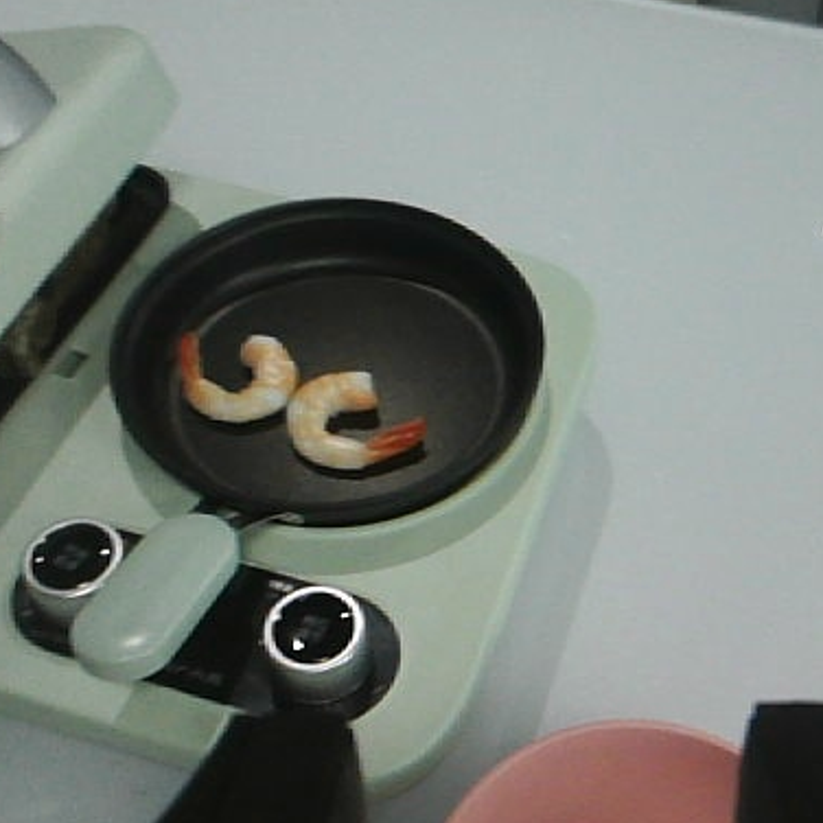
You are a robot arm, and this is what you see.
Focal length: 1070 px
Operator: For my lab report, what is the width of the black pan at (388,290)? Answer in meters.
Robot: 0.162 meters
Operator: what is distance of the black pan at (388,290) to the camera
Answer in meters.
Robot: 0.467 meters
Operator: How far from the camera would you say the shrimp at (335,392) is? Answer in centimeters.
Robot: 41.6 centimeters
